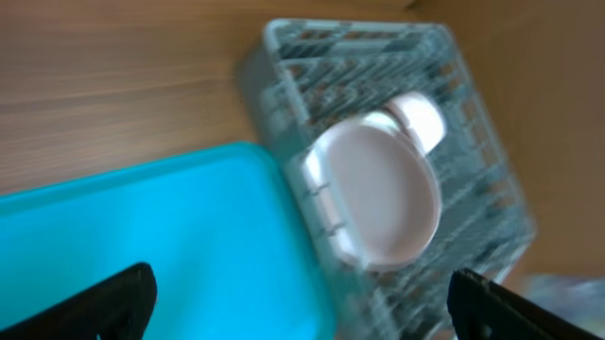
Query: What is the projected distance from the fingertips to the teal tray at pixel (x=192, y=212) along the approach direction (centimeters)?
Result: 23.3
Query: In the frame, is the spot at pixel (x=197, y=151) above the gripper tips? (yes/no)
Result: Yes
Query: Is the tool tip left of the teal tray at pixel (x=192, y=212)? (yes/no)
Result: No
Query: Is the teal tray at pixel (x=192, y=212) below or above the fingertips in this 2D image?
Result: Above
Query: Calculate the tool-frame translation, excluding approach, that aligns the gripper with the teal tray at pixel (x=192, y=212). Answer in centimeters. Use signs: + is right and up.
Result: [-13.1, -13.3]
